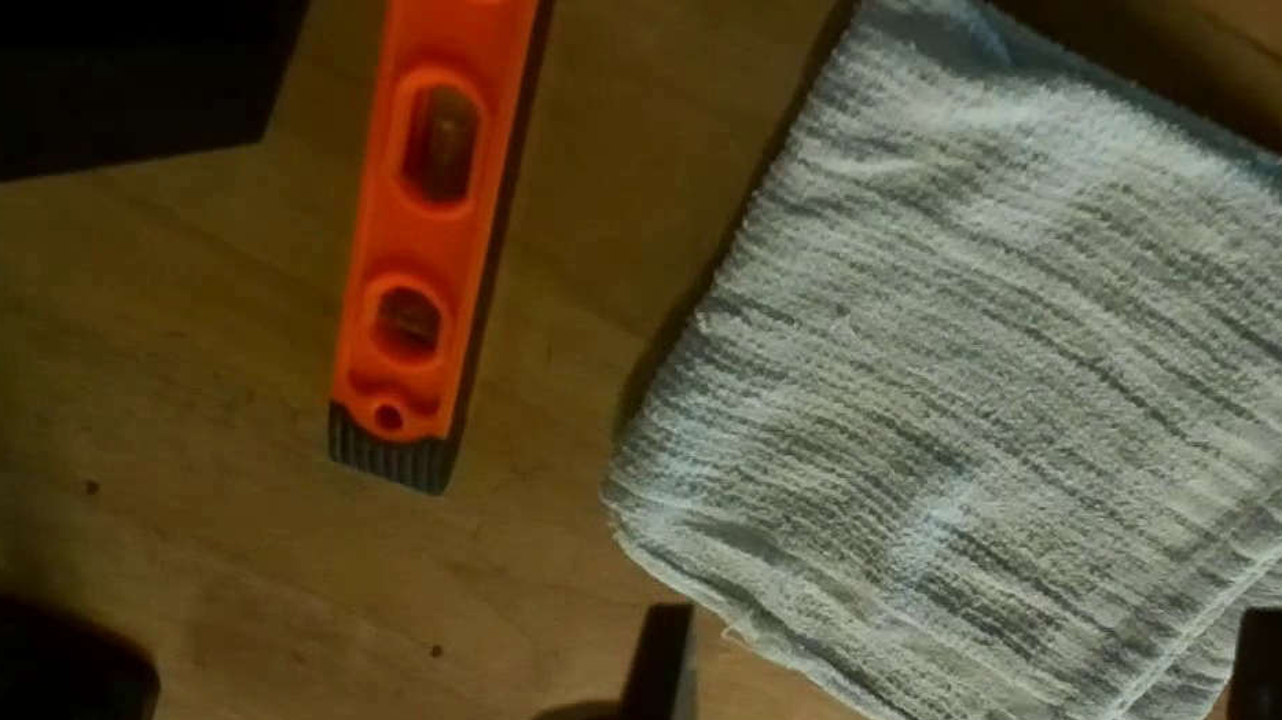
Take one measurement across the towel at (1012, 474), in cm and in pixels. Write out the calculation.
Physical size ≈ 21.2 cm
Opposite edges: (876, 718), (1209, 124)
Apparent size = √((1209 − 876)² + (718 − 124)²) = 681 px
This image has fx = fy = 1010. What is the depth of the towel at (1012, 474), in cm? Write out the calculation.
Depth = focal length × physical size / apparent size = 1010 × 21.2 / 681 = 31.4 cm
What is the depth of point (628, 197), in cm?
30.4
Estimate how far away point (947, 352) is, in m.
0.299
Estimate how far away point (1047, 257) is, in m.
0.285
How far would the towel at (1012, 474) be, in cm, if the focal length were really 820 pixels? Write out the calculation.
Depth = focal length × physical size / apparent size = 820 × 21.2 / 681 = 25.5 cm
